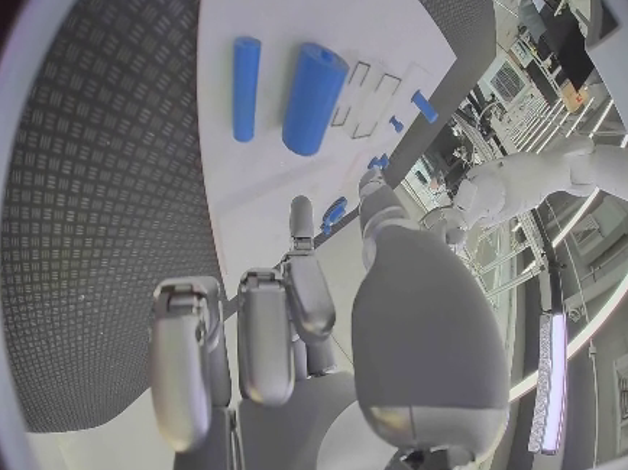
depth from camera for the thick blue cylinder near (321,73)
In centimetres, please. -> 9.4 cm
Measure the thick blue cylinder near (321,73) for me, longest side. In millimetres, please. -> 63 mm
